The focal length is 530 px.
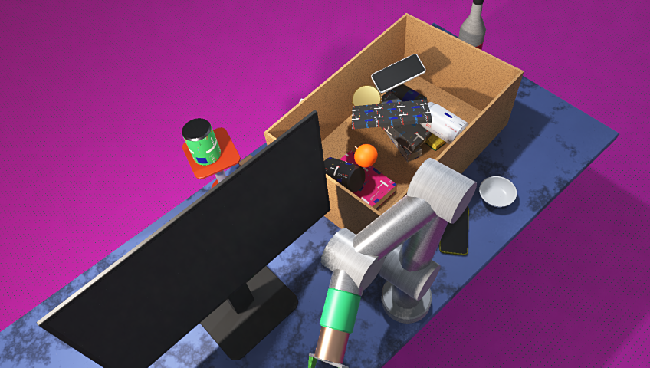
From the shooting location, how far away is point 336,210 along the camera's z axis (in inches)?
55.14

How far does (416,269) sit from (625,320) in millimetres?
1270

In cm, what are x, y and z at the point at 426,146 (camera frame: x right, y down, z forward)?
(30.4, -11.1, 159.8)

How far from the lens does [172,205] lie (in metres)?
2.410

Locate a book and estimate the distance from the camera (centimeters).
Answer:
(391, 114), 142.5 centimeters

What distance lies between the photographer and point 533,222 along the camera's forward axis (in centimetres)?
221.8

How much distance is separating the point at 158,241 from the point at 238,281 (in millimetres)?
331

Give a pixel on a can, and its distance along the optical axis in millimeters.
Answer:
(366,96), 1515 millimeters

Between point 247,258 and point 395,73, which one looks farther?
point 395,73

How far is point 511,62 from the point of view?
8.985 feet

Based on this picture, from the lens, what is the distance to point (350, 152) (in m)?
1.566

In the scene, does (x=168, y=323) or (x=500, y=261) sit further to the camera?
(x=500, y=261)

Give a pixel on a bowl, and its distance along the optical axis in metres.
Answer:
(497, 192), 1.489 metres

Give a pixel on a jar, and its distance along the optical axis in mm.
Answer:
[444,123], 1460 mm

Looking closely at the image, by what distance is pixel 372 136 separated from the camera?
5.370 ft

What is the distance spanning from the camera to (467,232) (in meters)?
1.422

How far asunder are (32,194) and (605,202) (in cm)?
257.1

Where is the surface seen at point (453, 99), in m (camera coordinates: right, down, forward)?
(0.408, -0.269, 1.694)

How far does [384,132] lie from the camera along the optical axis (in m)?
1.641

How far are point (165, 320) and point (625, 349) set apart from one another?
1651mm

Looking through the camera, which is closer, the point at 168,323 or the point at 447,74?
the point at 168,323
